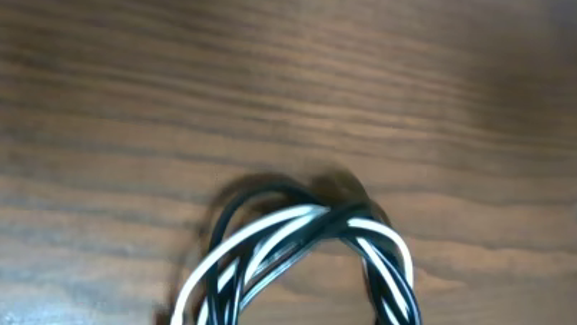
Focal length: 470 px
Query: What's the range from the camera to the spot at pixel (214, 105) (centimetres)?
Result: approx. 19.1 cm
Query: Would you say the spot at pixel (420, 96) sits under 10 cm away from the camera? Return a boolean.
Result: false
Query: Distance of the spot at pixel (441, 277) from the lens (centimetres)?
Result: approx. 26.1 cm
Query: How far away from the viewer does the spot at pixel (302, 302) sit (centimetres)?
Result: approx. 21.6 cm
